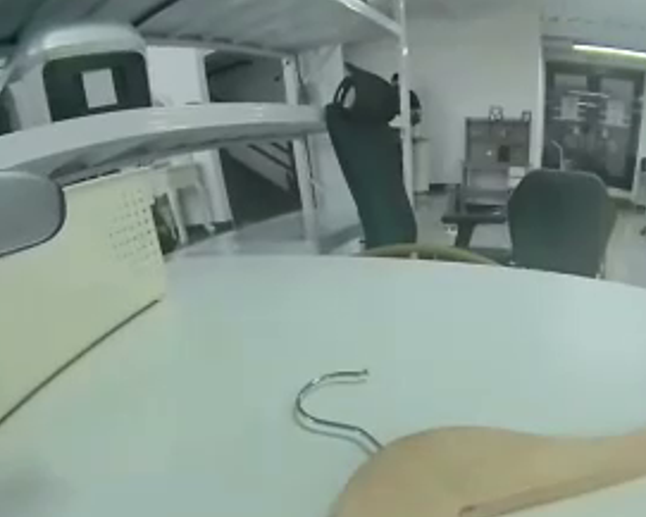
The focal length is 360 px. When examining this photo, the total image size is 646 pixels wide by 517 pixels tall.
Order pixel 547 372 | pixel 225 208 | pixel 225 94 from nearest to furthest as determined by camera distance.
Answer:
pixel 547 372, pixel 225 208, pixel 225 94

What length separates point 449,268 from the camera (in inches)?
14.50

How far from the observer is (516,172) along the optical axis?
4.49 metres

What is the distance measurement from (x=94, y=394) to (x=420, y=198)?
4994 mm

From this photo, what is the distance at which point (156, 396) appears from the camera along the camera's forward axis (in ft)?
0.74

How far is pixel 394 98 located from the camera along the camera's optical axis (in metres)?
1.24

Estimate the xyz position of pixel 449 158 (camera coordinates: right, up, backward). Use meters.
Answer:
(1.648, 1.431, -4.970)

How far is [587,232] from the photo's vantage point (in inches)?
48.33

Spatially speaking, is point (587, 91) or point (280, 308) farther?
point (587, 91)

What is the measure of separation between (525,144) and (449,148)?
3.268 feet

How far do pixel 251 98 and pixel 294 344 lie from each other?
4880 millimetres

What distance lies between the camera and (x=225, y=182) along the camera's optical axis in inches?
163.10

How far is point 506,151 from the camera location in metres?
4.61

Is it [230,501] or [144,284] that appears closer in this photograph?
[230,501]

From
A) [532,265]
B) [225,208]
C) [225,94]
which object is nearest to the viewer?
[532,265]

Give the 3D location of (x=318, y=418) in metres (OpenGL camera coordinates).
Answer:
(-0.004, -0.081, -0.174)

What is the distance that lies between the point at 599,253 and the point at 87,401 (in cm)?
161.4

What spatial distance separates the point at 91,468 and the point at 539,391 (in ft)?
0.85

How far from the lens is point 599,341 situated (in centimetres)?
20.3

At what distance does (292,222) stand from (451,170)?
391.9 cm

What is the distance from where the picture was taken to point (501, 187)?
464.7 cm

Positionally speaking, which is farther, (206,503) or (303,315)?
(303,315)

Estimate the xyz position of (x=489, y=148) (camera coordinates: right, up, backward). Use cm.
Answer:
(211.1, 156.6, -470.4)
